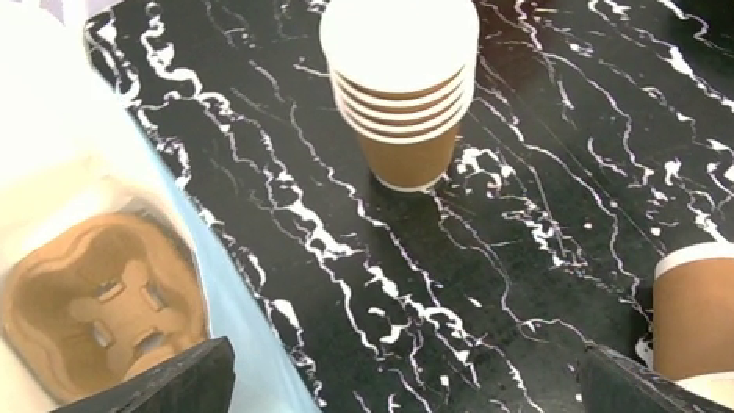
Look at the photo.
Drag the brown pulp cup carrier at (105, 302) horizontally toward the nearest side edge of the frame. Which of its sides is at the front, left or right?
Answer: Left.
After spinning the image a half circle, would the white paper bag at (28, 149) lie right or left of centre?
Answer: Right.
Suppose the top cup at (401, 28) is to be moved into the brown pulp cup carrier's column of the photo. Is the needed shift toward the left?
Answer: Yes.
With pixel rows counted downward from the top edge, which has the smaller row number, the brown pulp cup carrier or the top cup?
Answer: The top cup.
